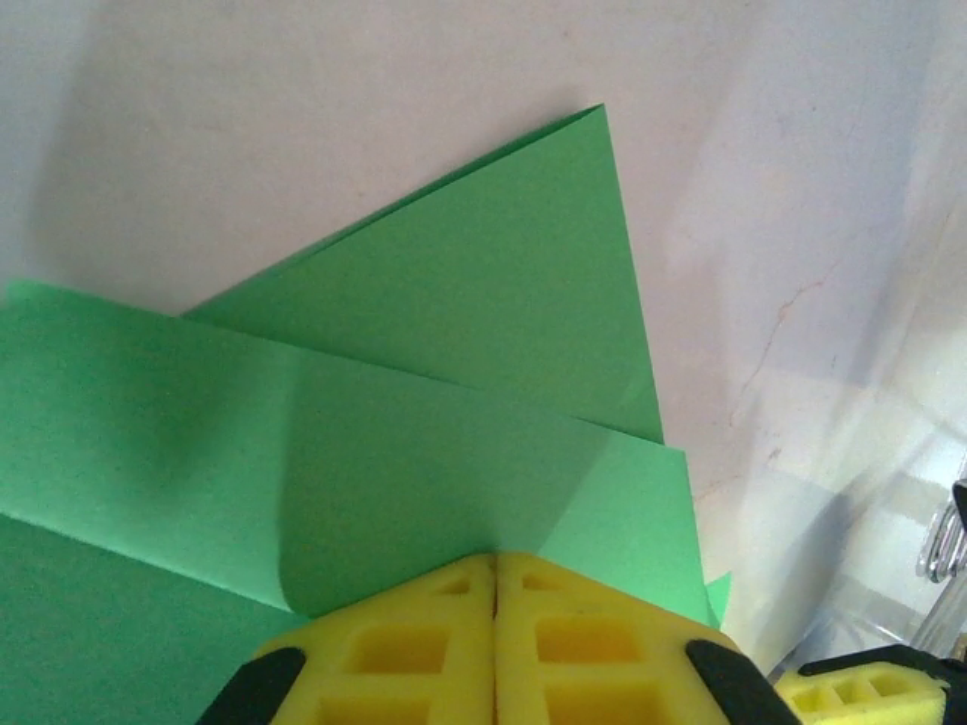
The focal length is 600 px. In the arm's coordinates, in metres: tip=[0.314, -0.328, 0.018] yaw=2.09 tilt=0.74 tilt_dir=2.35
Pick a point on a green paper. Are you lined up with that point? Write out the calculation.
Green paper: at (491, 283)
Spot straight below the gripper: (491, 580)
Error right in the image: about 0.000 m
Error up in the image: about 0.048 m
Image right, in the arm's axes = (cos(yaw), sin(yaw)) = (cos(2.09), sin(2.09)) = (-0.496, 0.868)
Image up, in the arm's axes = (-sin(yaw), cos(yaw)) = (-0.868, -0.496)
Move = error right * image right + error up * image up = 0.000 * (-0.496, 0.868) + 0.048 * (-0.868, -0.496) = (-0.042, -0.024) m
Target = tip + move = (0.314, -0.328) + (-0.042, -0.024) = (0.272, -0.352) m
Distance to move = sqrt((-0.042)^2 + (-0.024)^2) = 0.048 m
Lined up (within 0.02 m)? 0.048 >= 0.02, so no
